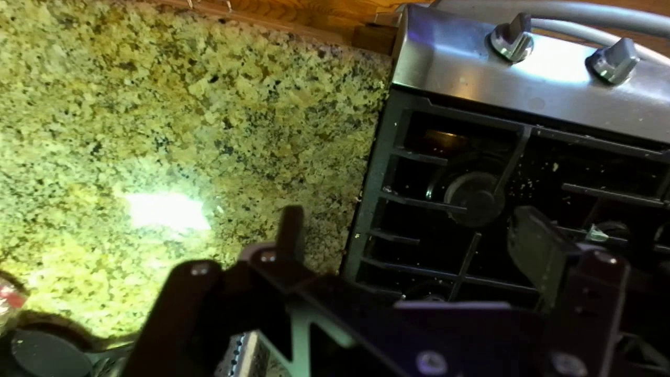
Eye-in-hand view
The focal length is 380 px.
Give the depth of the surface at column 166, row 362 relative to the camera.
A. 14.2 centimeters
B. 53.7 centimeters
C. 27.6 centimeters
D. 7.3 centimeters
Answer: D
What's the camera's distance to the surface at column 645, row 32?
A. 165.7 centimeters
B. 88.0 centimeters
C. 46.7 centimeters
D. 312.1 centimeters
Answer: C
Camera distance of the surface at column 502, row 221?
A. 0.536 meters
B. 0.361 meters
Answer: A
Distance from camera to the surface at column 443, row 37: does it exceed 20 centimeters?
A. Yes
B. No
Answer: A
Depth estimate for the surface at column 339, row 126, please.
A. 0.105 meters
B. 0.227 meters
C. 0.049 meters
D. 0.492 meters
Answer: D
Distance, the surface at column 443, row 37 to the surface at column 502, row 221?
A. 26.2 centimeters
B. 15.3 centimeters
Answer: A
